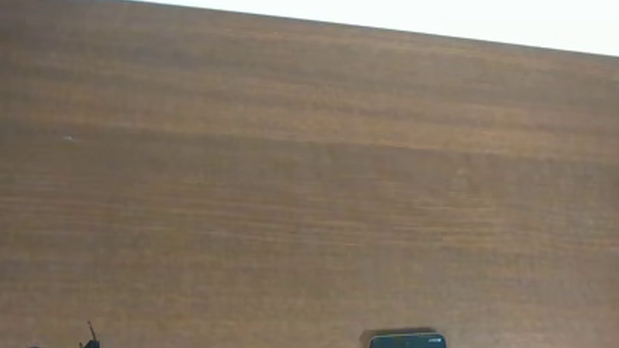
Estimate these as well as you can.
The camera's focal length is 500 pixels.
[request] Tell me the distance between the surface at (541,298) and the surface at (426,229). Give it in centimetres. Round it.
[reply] 13
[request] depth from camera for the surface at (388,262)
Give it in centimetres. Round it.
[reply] 46
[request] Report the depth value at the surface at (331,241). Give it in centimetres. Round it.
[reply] 46
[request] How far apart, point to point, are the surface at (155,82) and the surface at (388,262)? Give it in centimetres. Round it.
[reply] 29
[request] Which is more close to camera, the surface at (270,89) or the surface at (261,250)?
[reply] surface at (261,250)
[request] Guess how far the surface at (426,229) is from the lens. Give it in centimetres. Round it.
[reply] 48
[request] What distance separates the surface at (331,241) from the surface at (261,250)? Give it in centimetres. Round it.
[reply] 7
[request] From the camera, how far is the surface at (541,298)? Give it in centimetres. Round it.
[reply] 46
